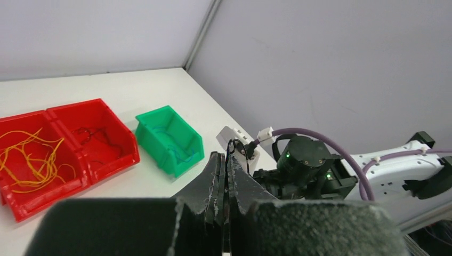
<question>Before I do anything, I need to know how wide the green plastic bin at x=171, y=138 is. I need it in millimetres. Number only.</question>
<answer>129</answer>
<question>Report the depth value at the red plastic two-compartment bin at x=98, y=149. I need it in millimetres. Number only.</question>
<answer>553</answer>
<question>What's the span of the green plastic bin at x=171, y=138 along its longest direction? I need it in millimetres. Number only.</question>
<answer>184</answer>
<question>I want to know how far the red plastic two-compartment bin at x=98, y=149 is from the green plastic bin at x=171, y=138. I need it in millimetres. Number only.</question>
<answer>201</answer>
